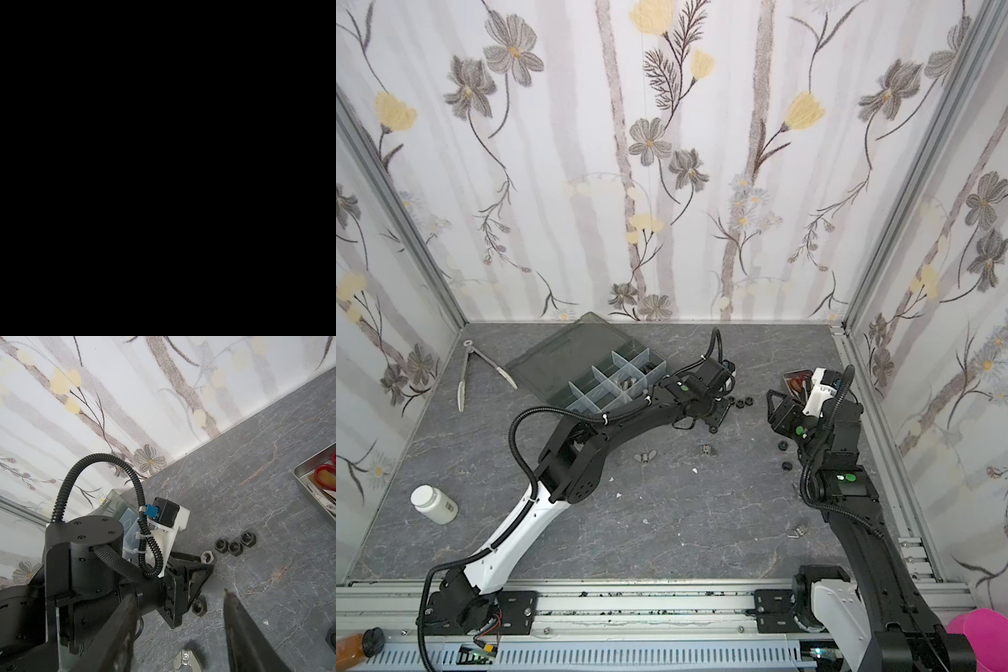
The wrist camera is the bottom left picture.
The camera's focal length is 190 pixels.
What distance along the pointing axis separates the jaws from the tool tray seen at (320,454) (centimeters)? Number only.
21.2

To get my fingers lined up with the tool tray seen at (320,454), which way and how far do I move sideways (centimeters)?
right 21.2

